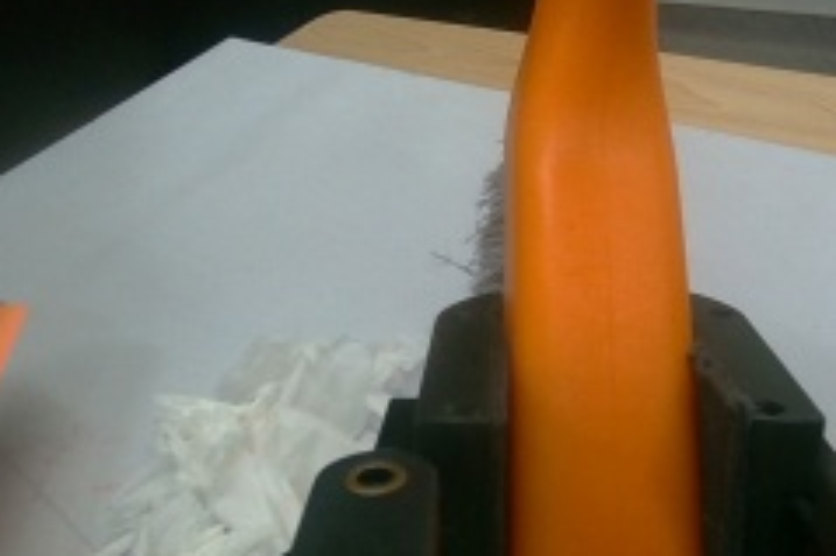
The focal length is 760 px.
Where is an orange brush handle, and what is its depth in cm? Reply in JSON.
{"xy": [606, 543], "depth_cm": 8.1}
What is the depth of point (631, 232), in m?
0.093
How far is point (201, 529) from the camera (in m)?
0.215
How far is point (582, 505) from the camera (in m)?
0.083
